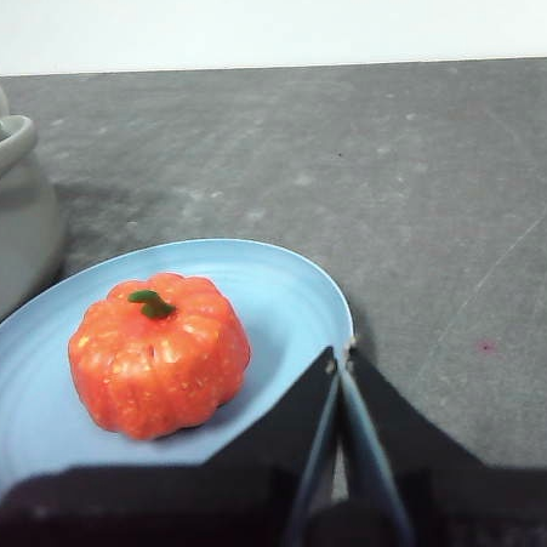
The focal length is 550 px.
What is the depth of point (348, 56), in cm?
74.2
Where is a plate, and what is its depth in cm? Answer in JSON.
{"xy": [17, 422], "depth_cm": 27.3}
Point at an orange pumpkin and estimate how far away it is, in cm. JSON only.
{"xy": [159, 352], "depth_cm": 23.2}
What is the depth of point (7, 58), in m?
0.835
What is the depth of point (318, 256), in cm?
37.5
